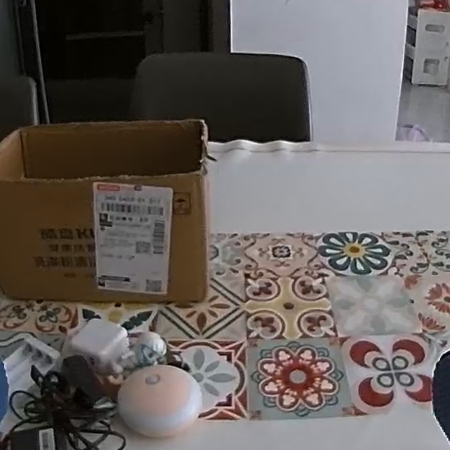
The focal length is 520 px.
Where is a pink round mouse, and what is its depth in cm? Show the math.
Position in the image: (158, 400)
Edge pixels: (117, 401), (202, 401)
Size in the image = 202 − 117 = 85 px
Real size ≈ 7.0 cm
Depth = focal length × real size / size in the image = 520 × 7.0 / 85 = 42.8 cm
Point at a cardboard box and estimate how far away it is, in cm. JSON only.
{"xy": [52, 257], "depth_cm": 50.4}
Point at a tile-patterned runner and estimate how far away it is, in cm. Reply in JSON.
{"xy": [334, 324], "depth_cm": 51.3}
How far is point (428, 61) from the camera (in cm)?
360.8
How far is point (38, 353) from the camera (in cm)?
46.7
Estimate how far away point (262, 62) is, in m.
1.050
